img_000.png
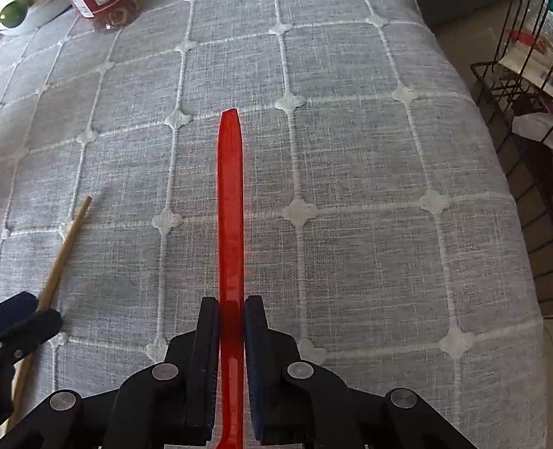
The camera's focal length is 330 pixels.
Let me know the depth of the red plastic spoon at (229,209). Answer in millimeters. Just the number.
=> 128
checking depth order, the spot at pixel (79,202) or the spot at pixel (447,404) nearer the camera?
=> spot at pixel (447,404)
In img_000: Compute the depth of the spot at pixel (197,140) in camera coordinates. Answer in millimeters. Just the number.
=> 191
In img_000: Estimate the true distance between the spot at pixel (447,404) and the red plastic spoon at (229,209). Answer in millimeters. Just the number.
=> 133
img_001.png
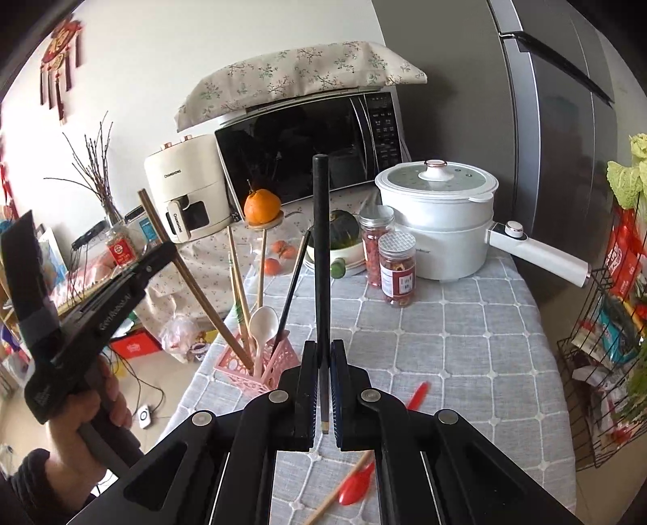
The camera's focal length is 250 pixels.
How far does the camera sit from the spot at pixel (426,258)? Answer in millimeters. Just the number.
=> 404
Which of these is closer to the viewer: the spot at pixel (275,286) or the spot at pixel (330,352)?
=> spot at pixel (330,352)
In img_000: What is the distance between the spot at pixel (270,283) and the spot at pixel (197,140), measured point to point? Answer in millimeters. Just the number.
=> 95
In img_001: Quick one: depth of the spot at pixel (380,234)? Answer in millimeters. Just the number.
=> 386
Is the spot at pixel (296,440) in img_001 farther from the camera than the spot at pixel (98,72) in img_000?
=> No
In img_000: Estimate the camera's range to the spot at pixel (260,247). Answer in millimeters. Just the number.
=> 165
